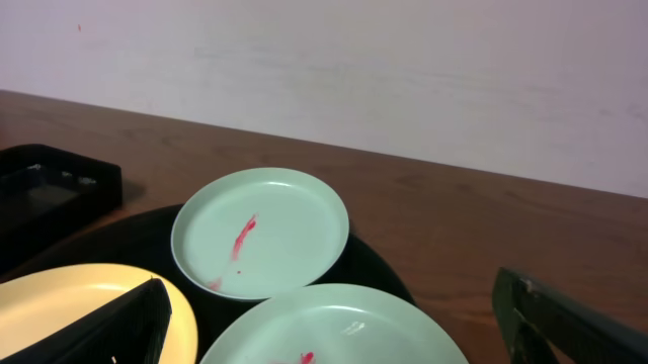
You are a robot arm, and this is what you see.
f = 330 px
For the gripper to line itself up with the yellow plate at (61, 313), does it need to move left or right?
Left

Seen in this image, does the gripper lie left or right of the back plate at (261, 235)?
Right

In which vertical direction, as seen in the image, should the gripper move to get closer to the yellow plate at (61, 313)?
Down

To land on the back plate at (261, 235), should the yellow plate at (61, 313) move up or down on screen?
Up

